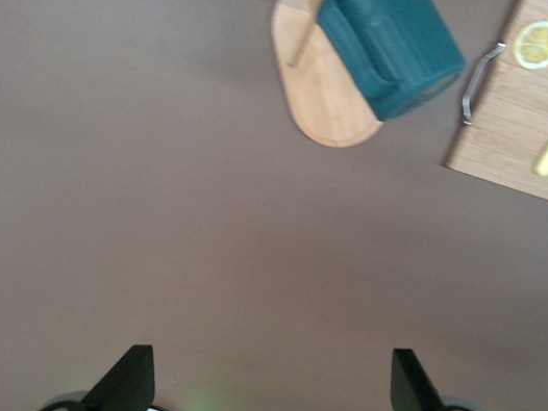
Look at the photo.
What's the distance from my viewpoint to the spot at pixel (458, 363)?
69.1 centimetres
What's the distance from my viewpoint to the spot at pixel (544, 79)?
52.6 centimetres
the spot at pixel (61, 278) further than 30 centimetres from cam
yes
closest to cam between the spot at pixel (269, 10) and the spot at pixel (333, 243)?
the spot at pixel (269, 10)
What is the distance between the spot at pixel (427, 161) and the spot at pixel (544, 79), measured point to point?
18.5 centimetres
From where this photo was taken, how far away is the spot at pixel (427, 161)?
57.9 centimetres
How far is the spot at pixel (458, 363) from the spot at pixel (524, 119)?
43.1 centimetres
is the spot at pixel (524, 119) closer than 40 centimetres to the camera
no
